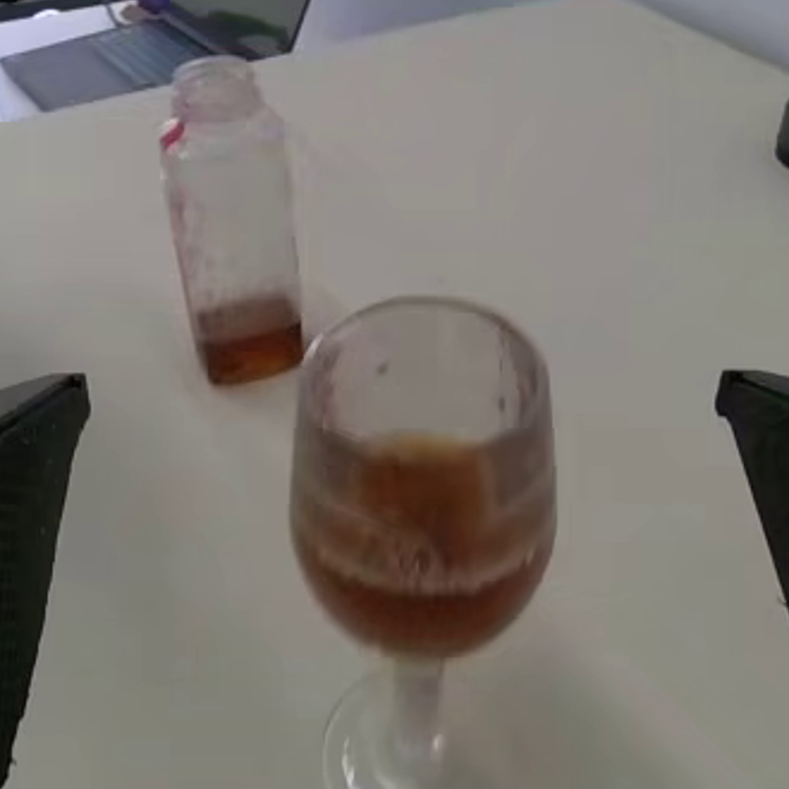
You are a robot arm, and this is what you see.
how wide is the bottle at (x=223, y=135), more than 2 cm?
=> yes
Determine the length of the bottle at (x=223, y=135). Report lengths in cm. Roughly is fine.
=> 15
